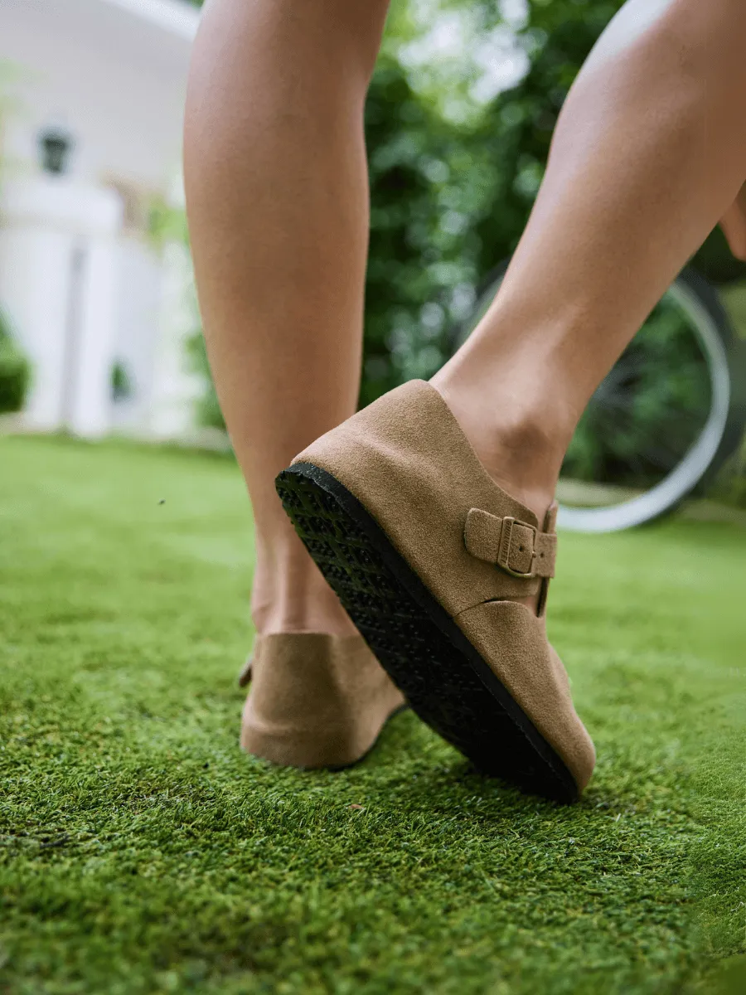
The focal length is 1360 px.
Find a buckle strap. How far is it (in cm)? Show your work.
Pixel: (511, 544)
Edge pixels: (464, 526), (554, 563)
Size in the image = √((554 − 464)² + (563 − 526)²) = 97 px
Physical size ≈ 5.3 cm
Distance = focal length × physical size / size in the image = 1360 × 5.3 / 97 = 74.3 cm
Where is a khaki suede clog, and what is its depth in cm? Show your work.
Pixel: (443, 584)
Edge pixels: (351, 419), (566, 799)
Size in the image = √((566 − 351)² + (799 − 419)²) = 437 px
Physical size ≈ 23.5 cm
Distance = focal length × physical size / size in the image = 1360 × 23.5 / 437 = 73.1 cm
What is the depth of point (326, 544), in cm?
72.4
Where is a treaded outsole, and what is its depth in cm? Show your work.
Pixel: (419, 636)
Edge pixels: (284, 472), (556, 800)
Size in the image = √((556 − 284)² + (800 − 472)²) = 426 px
Physical size ≈ 22.9 cm
Distance = focal length × physical size / size in the image = 1360 × 22.9 / 426 = 73.1 cm
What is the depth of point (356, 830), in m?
0.72
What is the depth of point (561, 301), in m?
0.76
